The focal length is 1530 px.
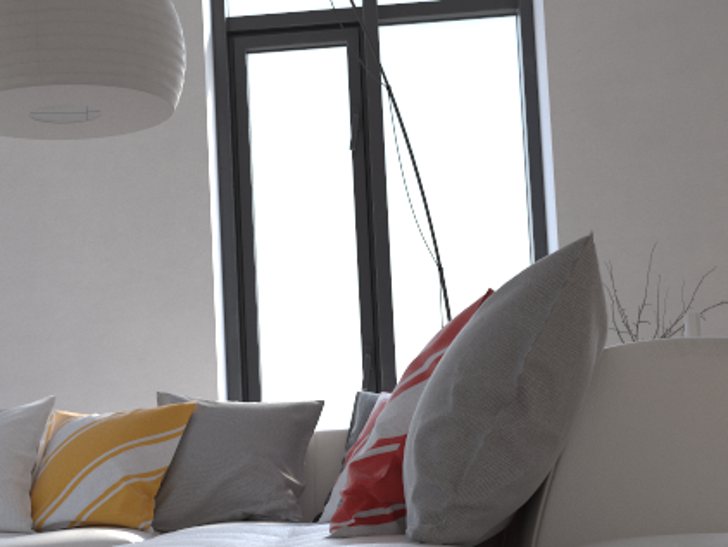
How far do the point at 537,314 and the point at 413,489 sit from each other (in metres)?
0.30

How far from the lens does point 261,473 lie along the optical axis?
4591 millimetres

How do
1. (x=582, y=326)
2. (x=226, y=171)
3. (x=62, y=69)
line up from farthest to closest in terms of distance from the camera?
(x=226, y=171) → (x=62, y=69) → (x=582, y=326)

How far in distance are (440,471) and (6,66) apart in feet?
5.79

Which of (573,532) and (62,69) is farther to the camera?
(62,69)

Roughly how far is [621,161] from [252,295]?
1543 mm

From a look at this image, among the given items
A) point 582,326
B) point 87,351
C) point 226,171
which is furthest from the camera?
point 226,171

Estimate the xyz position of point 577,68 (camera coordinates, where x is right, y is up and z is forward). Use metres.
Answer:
(0.79, 0.77, 5.97)

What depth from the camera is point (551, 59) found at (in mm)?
5980

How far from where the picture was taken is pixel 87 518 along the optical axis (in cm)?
447

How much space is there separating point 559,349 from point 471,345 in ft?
0.42

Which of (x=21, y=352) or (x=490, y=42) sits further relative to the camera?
(x=490, y=42)

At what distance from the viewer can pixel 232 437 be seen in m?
4.66

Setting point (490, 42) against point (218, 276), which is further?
point (490, 42)

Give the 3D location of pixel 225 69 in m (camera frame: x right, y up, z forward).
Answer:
(-0.57, 0.84, 6.34)

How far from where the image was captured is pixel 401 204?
638 cm

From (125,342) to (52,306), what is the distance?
12.7 inches

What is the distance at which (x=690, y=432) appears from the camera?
7.60ft

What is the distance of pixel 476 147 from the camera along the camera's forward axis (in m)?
6.41

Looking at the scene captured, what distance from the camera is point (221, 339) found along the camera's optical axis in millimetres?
6046

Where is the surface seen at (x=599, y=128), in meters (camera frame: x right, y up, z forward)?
(0.87, 0.54, 5.94)

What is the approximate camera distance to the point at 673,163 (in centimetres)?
592

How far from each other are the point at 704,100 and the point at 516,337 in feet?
13.1
